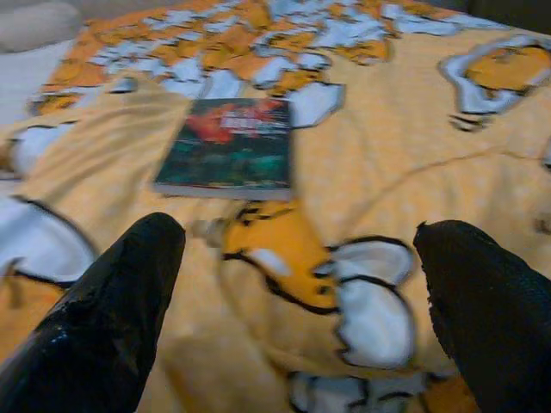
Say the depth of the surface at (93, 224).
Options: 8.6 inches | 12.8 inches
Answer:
12.8 inches
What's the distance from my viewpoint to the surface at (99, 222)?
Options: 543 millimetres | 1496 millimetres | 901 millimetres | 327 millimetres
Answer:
327 millimetres
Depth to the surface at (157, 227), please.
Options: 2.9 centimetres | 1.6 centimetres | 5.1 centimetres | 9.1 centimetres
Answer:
9.1 centimetres
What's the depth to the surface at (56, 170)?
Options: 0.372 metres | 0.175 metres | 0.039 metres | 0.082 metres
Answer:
0.372 metres
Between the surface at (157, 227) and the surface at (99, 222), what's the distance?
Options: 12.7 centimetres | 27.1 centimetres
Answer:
27.1 centimetres
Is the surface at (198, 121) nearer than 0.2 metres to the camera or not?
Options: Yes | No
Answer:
No
